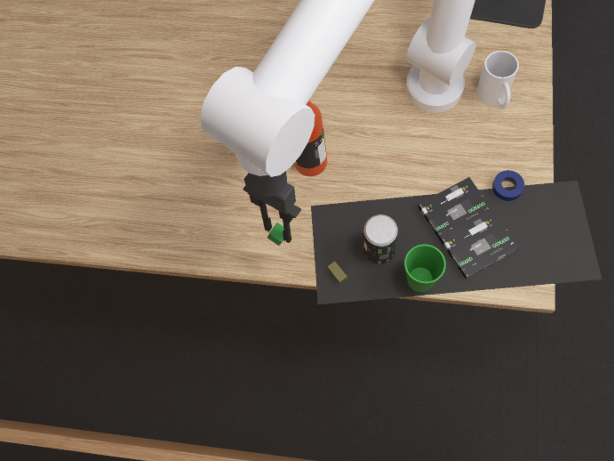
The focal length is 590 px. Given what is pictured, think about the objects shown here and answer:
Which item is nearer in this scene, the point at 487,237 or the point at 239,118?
the point at 239,118

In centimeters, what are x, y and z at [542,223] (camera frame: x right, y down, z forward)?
(50.4, -1.4, 124.5)

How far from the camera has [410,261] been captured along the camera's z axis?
1.18 meters

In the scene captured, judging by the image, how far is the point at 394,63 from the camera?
1.43 meters

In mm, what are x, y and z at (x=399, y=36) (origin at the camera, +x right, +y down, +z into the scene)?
(228, -477, 1455)

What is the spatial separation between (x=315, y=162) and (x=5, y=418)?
1.46 metres

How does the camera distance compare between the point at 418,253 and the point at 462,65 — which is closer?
the point at 418,253

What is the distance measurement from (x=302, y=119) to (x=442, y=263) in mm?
510

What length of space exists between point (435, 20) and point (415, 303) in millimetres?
1070

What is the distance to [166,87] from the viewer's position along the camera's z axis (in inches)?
57.64

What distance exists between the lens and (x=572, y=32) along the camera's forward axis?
2.33 m

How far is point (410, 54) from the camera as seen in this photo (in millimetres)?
1260

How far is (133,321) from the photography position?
2.06m

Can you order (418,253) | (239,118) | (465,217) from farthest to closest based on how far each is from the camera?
(465,217), (418,253), (239,118)

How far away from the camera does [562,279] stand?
1198 mm

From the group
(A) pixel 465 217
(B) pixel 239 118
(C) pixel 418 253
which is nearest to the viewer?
(B) pixel 239 118

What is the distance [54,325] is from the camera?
2.09 m

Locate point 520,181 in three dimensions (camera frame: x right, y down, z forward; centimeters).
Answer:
(46.2, -10.5, 126.4)

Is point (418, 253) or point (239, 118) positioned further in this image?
point (418, 253)

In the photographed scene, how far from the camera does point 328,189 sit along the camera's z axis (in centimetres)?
132.3

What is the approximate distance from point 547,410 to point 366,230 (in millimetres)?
1095

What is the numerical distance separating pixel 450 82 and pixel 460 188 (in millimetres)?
227

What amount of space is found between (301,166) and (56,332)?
1261 millimetres
